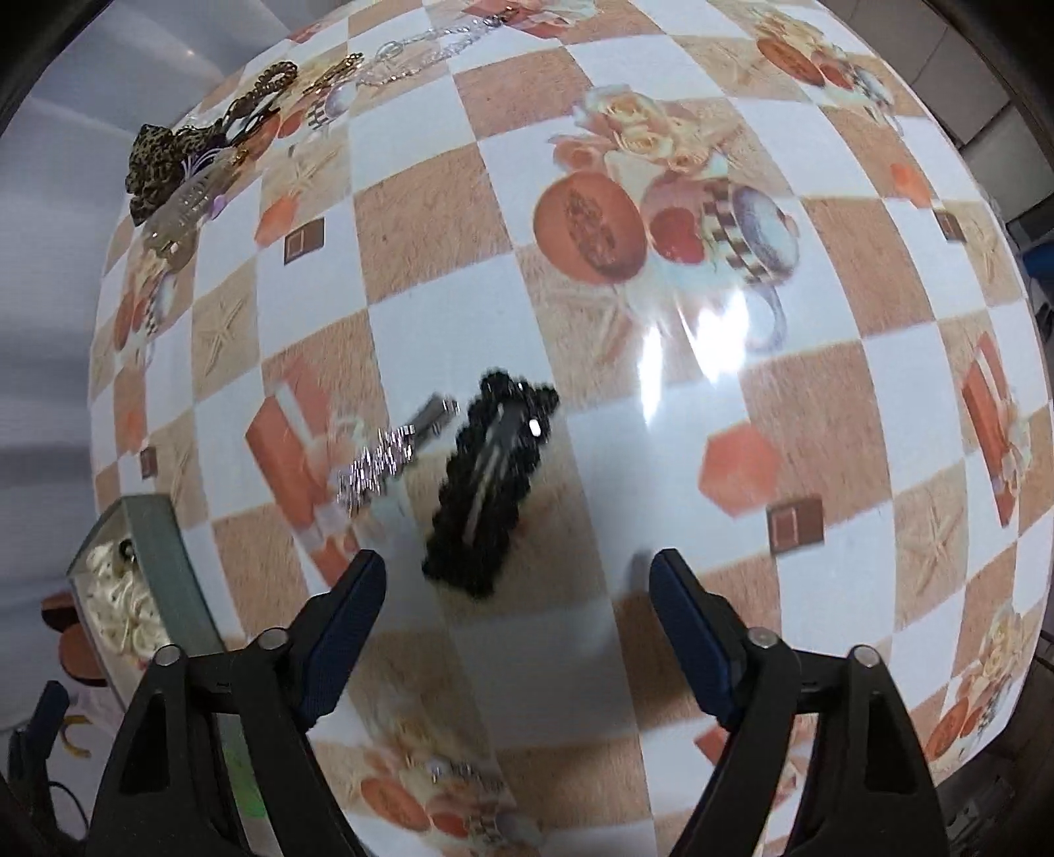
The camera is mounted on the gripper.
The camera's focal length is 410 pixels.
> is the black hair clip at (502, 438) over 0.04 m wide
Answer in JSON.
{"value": false}
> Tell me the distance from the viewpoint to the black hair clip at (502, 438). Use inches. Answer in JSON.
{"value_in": 5.3}
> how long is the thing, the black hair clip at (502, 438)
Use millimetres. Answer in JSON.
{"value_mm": 78}
